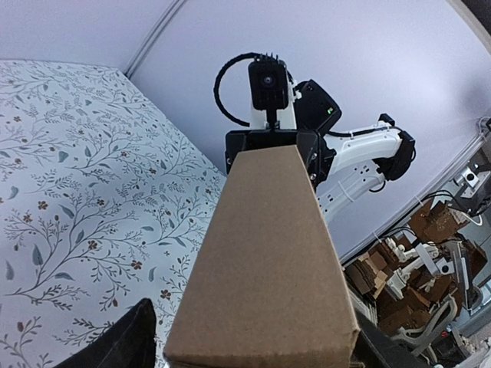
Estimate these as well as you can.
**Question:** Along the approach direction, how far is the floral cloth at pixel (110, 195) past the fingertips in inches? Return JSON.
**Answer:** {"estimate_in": 12.1}

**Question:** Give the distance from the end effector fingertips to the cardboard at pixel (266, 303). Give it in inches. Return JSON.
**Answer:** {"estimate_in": 1.4}

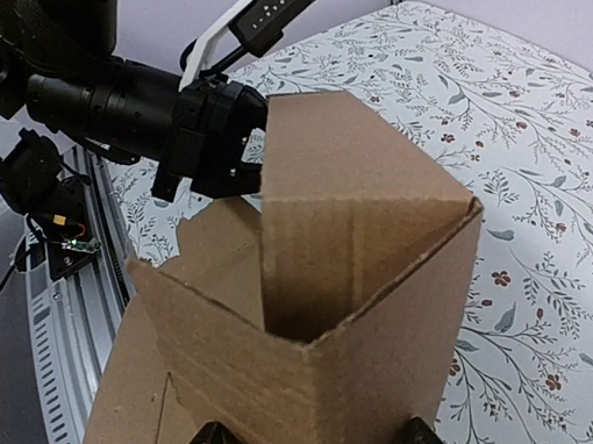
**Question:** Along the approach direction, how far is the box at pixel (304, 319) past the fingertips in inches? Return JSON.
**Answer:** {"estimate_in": 0.3}

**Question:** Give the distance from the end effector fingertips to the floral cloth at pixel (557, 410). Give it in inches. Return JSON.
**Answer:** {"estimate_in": 10.2}

